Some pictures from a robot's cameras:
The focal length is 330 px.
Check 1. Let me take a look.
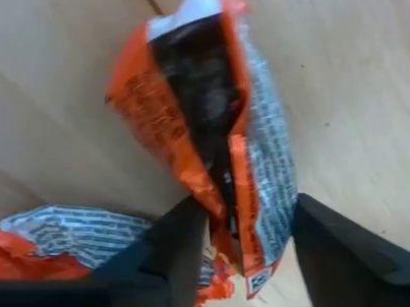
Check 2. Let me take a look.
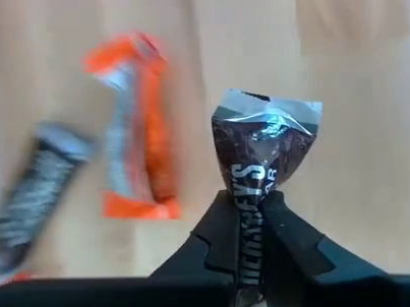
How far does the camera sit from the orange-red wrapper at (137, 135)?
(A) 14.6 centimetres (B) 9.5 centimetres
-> A
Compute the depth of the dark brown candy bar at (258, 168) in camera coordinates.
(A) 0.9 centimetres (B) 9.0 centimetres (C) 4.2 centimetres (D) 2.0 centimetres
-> B
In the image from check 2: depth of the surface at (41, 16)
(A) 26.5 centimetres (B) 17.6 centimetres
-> B
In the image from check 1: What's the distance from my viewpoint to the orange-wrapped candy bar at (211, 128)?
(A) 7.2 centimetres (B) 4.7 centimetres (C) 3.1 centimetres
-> A
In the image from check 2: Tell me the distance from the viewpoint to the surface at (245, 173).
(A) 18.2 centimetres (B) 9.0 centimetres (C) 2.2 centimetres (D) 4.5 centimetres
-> B
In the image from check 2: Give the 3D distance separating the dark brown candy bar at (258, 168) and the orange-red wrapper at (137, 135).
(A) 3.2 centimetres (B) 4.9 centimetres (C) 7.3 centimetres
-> C
